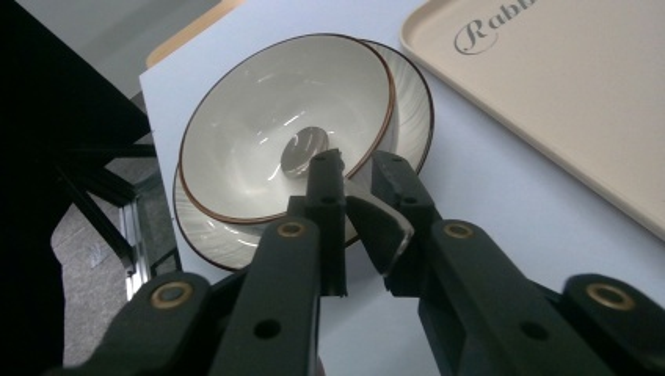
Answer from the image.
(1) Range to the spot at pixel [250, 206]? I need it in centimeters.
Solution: About 19.0 centimeters.
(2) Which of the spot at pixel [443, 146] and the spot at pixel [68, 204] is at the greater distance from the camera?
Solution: The spot at pixel [68, 204].
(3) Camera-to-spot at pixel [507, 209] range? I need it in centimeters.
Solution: About 18.0 centimeters.
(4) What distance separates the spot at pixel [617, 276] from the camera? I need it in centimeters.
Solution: About 14.8 centimeters.
